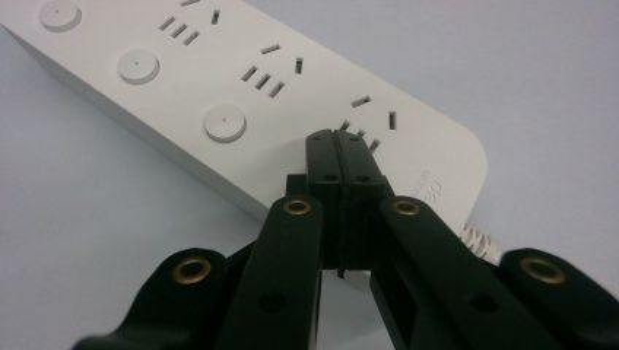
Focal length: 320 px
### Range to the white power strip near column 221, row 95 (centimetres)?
12.0 cm

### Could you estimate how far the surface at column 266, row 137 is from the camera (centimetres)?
11.5 cm

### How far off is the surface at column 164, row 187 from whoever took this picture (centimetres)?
13.8 cm

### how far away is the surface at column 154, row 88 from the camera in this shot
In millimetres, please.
120 mm

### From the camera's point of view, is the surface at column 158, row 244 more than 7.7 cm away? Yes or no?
yes

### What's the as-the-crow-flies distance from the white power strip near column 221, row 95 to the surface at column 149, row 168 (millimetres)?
51 mm

